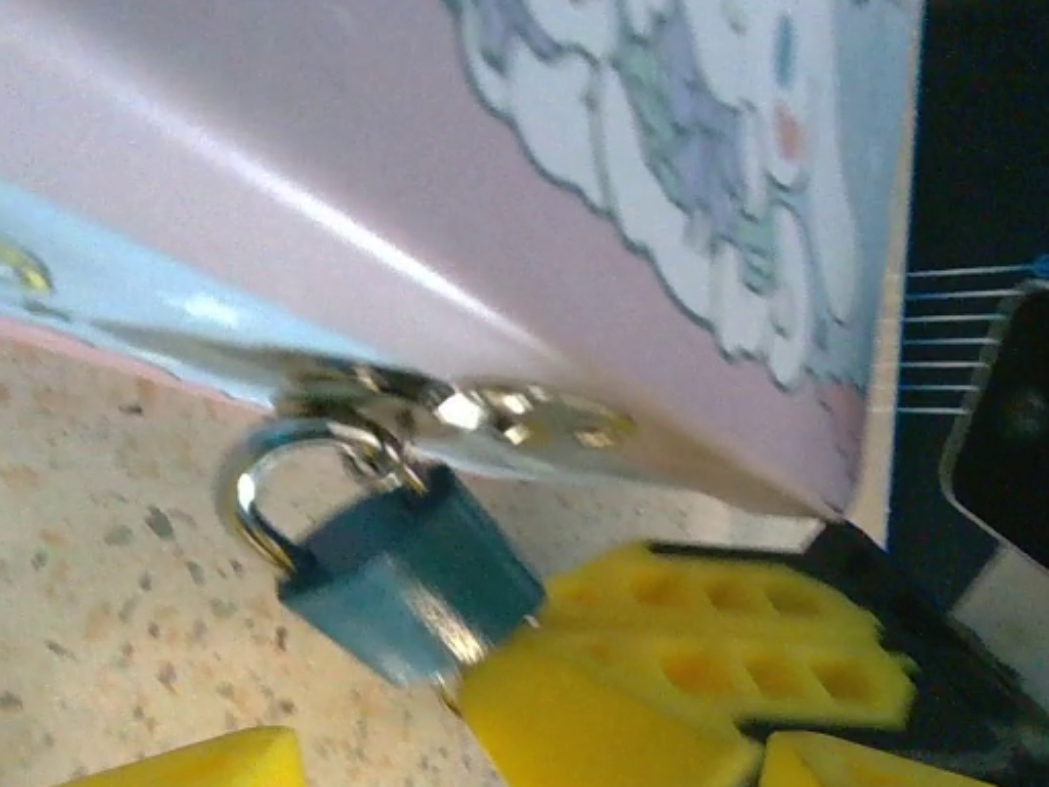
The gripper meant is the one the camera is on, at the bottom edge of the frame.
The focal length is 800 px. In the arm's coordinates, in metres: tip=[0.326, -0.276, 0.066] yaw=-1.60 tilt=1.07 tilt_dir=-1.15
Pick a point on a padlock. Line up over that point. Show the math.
Padlock: at (408, 583)
Where the gripper would land: (232, 688)
Offset right in the image: about -0.008 m (as if seen from straight overhead; perspective puts the point's pixel right of the landing spot)
Offset up in the image: about 0.022 m
Image right, in the arm's axes = (cos(yaw), sin(yaw)) = (cos(-1.60), sin(-1.60)) = (-0.029, -1.000)
Image up, in the arm's axes = (-sin(yaw), cos(yaw)) = (1.000, -0.029)
Move = offset right * image right + offset up * image up = -0.008 * (-0.029, -1.000) + 0.022 * (1.000, -0.029) = (0.022, 0.007) m
Goal = tip + move = (0.326, -0.276) + (0.022, 0.007) = (0.348, -0.269) m
Length of the move = sqrt(0.022^2 + 0.007^2) = 0.023 m
Lined up before moving (within 0.02 m)? 0.023 >= 0.02, so no
